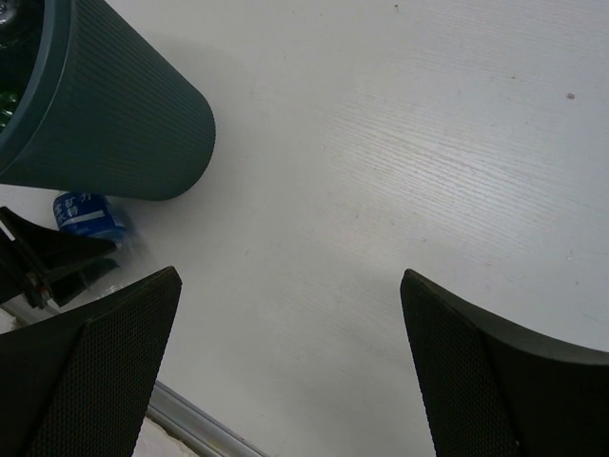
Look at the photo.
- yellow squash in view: NO
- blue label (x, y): (x=88, y=214)
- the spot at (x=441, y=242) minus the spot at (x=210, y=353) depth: -7.4 centimeters
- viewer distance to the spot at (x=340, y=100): 42.9 centimeters
